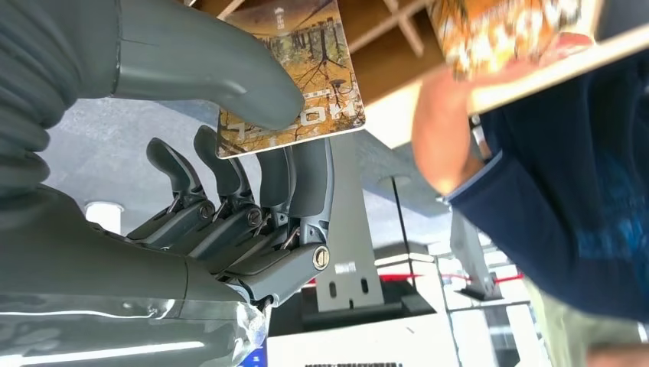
The z-distance from the camera to the spot at pixel (520,202) is 39.5 cm.
As the crow flies, the spot at pixel (531,201) to the spot at pixel (543,219) is 2.6 cm.
A string stretched from the spot at pixel (546,224) to the spot at pixel (520,202) would measure 4.1 cm.
The z-distance from the camera to the spot at pixel (556,238) is 39.4 cm.
The spot at pixel (546,224) has a depth from the camera of 39.5 cm.
The spot at pixel (531,201) sits 39.5 cm from the camera.
Measured in 3D, the distance from the spot at pixel (556,238) to the spot at pixel (533,209) is 4.5 cm.
